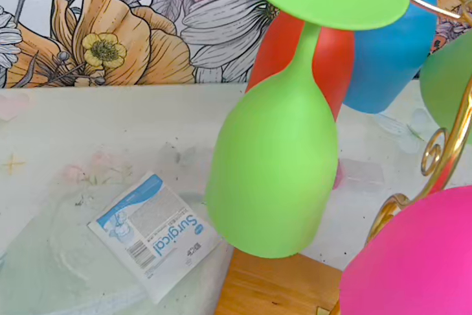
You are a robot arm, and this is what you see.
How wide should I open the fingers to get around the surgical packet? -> 10.9cm
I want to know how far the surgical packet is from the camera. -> 46.9cm
